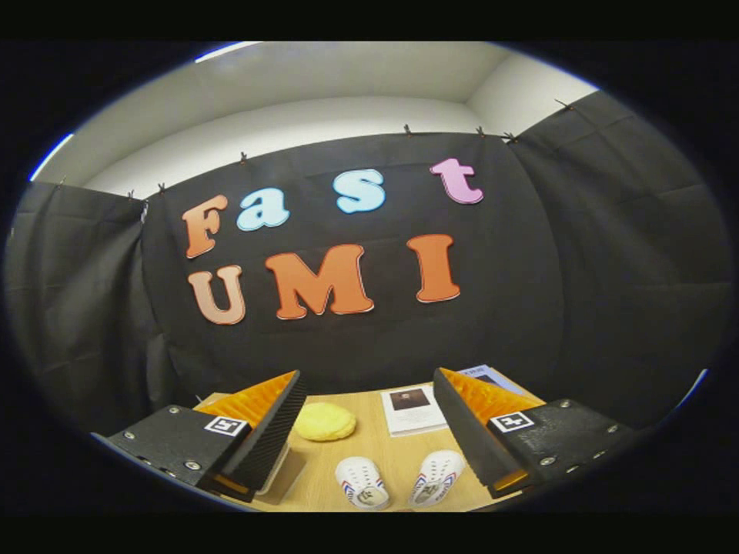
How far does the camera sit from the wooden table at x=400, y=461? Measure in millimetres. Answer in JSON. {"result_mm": 412}
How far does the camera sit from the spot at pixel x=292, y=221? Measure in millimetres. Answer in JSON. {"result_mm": 855}
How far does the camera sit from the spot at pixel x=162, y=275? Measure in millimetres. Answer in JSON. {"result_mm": 859}
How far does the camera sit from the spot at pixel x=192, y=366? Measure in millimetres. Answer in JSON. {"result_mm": 852}
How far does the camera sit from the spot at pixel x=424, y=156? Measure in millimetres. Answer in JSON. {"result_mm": 872}
